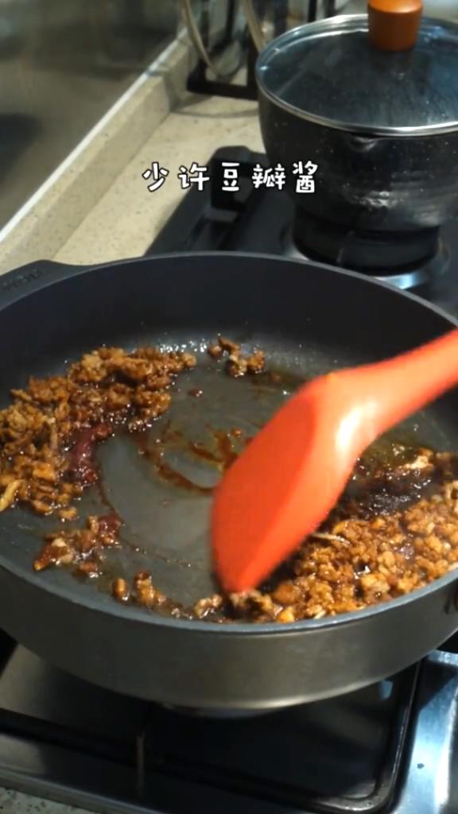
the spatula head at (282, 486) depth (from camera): 0.560 m
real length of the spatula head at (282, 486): 0.100 m
